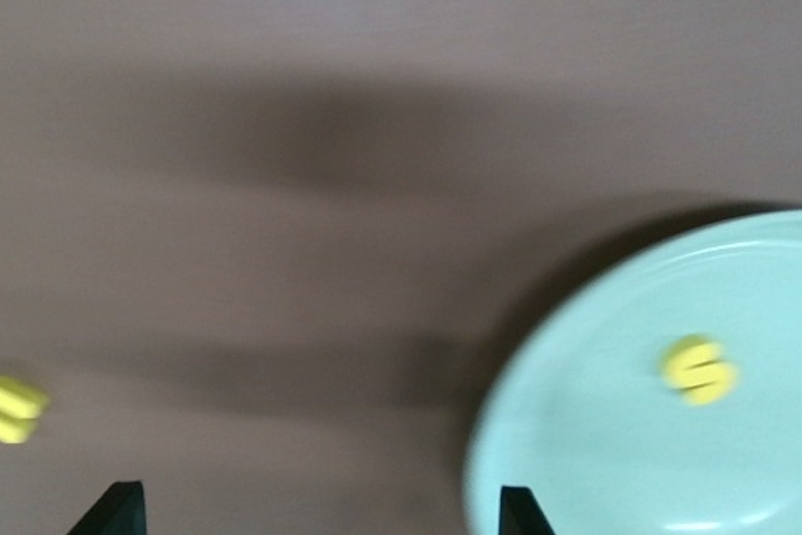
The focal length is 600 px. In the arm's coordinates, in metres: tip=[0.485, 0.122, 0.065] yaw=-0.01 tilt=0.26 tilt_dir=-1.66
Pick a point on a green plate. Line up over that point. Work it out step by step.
Green plate: pixel (784, 515)
Going straight down, the gripper lands at: (341, 370)
Error right in the picture ≈ 0.184 m
Error up in the picture ≈ -0.066 m
Picture right, in the arm's axes = (cos(yaw), sin(yaw)) = (cos(-0.01), sin(-0.01)) = (1.000, -0.010)
Picture up, in the arm's axes = (-sin(yaw), cos(yaw)) = (0.010, 1.000)
Move = error right * picture right + error up * picture up = 0.184 * (1.000, -0.010) + (-0.066) * (0.010, 1.000) = (0.183, -0.068) m
Goal = tip + move = (0.485, 0.122) + (0.183, -0.068) = (0.668, 0.054) m
Distance to move = sqrt(0.183^2 + (-0.068)^2) = 0.195 m
Lined up before moving (within 0.02 m)? 0.195 >= 0.02, so no
